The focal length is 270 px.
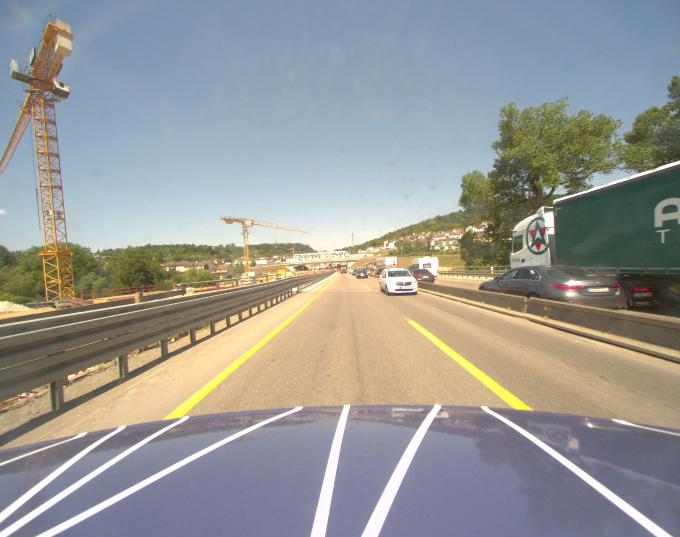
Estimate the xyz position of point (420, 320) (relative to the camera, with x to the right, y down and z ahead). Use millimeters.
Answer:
(2542, 1633, 8360)

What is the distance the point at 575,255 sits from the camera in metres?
9.51

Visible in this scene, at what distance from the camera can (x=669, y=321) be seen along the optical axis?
6798 millimetres

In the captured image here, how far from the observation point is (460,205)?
44.3 meters

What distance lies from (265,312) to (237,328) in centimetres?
332

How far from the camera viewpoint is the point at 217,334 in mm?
7938

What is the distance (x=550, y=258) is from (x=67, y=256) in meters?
61.4

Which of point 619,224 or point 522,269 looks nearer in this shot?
point 619,224

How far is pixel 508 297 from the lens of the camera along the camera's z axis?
8689 millimetres

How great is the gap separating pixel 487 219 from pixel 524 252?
37.2m

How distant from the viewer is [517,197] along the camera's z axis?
1600 inches

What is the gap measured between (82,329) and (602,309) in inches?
381

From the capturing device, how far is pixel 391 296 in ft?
50.8

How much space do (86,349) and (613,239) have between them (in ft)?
41.9

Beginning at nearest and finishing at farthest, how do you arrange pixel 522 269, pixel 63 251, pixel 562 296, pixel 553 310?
pixel 553 310 < pixel 562 296 < pixel 522 269 < pixel 63 251

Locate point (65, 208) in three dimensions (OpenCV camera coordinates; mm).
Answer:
(-43078, -9453, 43623)

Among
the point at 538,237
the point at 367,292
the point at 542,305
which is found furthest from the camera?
the point at 367,292

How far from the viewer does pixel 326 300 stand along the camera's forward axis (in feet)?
48.8

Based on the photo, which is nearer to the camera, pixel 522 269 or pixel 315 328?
pixel 315 328

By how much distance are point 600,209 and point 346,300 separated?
10728mm

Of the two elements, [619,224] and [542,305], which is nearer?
[542,305]

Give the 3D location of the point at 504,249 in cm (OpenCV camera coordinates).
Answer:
(2565, -291, 4104)

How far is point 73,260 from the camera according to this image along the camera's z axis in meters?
44.0
